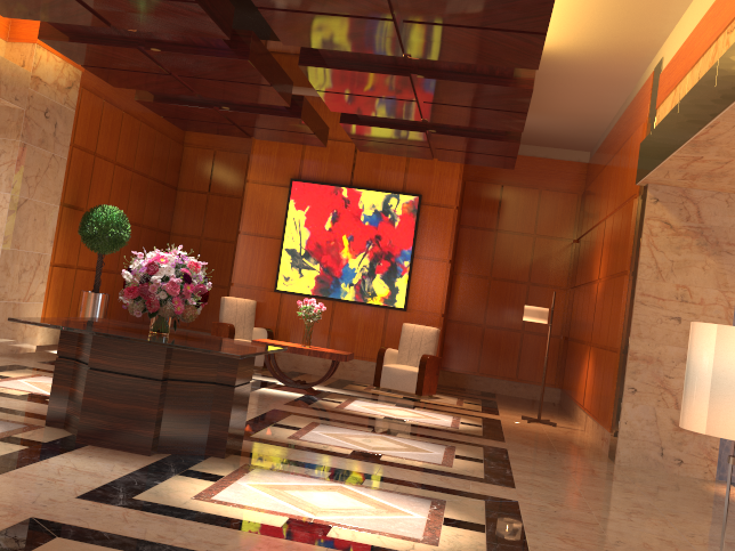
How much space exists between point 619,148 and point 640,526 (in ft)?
22.6

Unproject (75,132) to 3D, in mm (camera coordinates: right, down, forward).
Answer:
(-3857, -1883, 13054)

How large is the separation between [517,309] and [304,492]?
1121 cm

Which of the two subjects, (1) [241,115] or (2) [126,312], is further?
(2) [126,312]

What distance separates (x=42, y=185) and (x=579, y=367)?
7.44 metres

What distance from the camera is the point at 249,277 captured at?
15309 millimetres

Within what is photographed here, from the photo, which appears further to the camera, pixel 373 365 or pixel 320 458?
pixel 373 365

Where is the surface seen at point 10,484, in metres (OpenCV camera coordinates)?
(-1.84, 1.08, 5.17)

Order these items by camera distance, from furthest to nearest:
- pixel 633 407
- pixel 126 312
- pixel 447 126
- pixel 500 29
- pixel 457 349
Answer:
1. pixel 457 349
2. pixel 126 312
3. pixel 447 126
4. pixel 633 407
5. pixel 500 29

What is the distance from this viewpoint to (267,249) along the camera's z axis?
15295 millimetres

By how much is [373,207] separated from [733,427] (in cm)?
1259

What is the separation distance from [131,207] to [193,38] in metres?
6.82

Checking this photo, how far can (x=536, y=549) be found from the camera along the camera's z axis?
5706 mm

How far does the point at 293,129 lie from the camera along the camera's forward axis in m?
13.2

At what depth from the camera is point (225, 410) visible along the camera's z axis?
6.92 m

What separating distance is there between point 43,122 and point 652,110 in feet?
21.9

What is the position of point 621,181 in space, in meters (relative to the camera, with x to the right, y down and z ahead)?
(2.93, -1.09, 11.92)

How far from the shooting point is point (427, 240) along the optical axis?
15.1m

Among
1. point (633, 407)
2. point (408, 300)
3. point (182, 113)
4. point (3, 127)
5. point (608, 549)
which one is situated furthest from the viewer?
point (408, 300)

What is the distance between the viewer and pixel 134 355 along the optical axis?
6.59 meters

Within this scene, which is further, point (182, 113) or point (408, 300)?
point (408, 300)

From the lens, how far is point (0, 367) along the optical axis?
9.98 m

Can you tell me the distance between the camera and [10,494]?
4.95 meters
